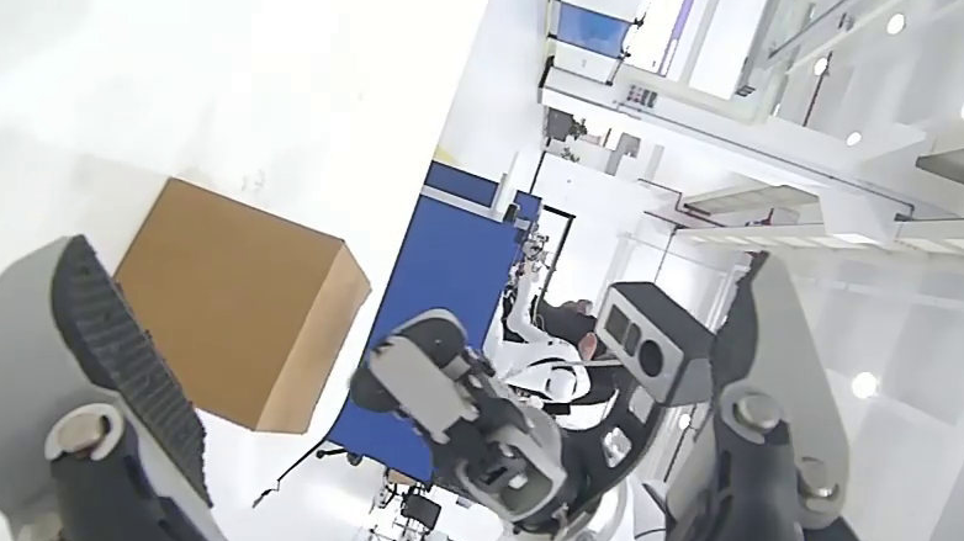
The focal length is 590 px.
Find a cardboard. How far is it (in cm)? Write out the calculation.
Location: (249, 300)
Edge pixels: (124, 258), (337, 354)
Apparent span = √((337 − 124)² + (354 − 258)²) = 234 px
Real span ≈ 10.0 cm
Depth = focal length × real span ÷ apparent span = 590 × 10.0 ÷ 234 = 25.2 cm
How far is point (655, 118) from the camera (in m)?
6.109
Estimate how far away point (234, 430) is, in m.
0.422
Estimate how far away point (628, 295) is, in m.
0.307
